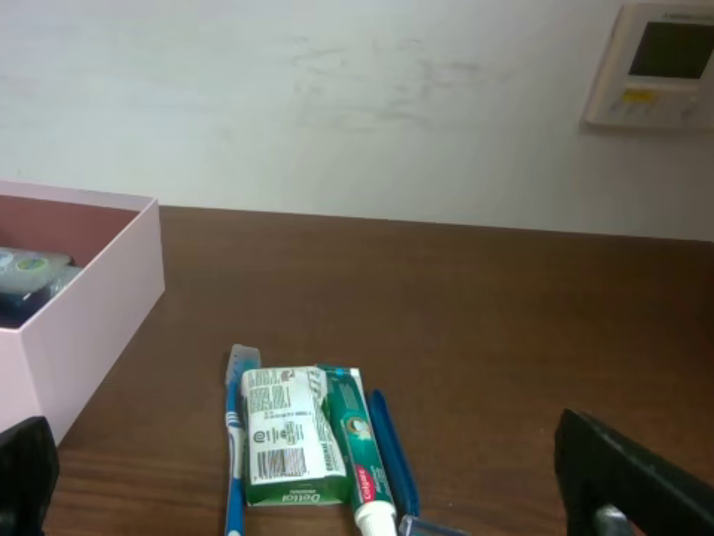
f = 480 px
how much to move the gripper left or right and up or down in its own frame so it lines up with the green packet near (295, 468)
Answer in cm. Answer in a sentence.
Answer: It's 0.3 cm to the right and 13.1 cm down in the gripper's frame.
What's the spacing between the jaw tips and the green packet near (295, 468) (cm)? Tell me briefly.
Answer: It's 17.4 cm.
